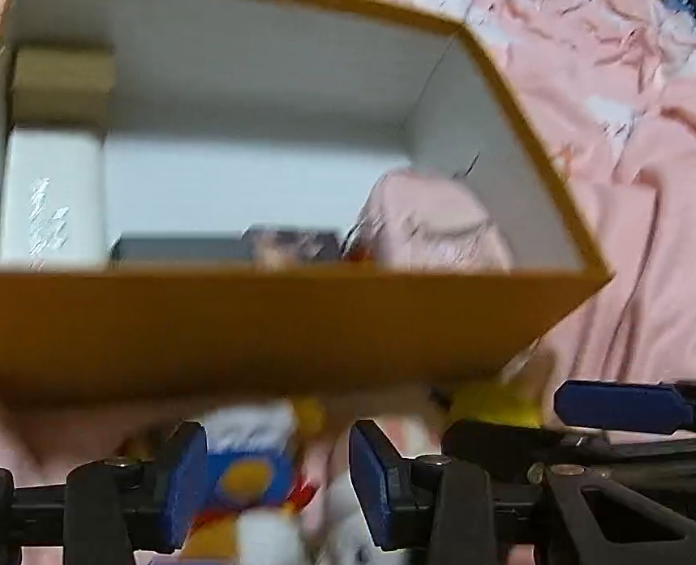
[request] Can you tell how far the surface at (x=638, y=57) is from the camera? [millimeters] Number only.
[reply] 744
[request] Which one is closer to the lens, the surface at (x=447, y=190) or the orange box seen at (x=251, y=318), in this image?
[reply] orange box seen at (x=251, y=318)
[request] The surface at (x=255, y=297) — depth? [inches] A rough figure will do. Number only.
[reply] 8
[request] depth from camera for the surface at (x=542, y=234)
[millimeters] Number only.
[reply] 320
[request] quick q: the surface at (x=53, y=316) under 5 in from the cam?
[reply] nope
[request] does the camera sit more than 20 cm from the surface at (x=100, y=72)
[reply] yep
